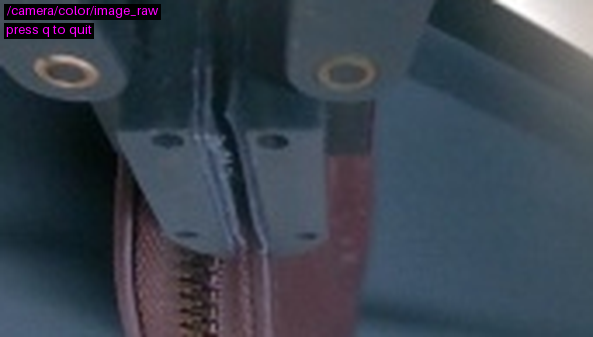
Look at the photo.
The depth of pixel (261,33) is three inches.
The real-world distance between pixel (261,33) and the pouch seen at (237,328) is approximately three inches.
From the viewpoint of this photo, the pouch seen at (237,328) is five inches away.
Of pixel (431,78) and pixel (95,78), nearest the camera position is pixel (95,78).
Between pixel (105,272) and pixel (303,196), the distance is four inches.
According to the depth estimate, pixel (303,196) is four inches from the camera.
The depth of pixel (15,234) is seven inches.
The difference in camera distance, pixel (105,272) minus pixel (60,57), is four inches.
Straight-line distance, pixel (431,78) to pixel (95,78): seven inches.
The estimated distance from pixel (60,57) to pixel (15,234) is four inches.
